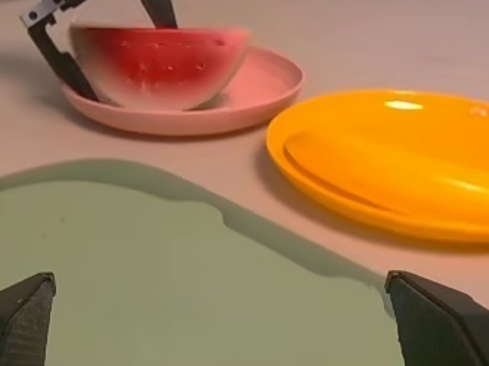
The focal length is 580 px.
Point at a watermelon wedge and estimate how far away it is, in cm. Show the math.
Position in the image: (155, 65)
Edge pixels: (81, 67), (239, 69)
Size in the image = √((239 − 81)² + (69 − 67)²) = 158 px
Real size ≈ 11.2 cm
Depth = focal length × real size ÷ size in the image = 580 × 11.2 ÷ 158 = 41.1 cm
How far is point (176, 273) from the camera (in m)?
0.269
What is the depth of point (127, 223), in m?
0.304
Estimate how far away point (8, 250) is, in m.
0.283
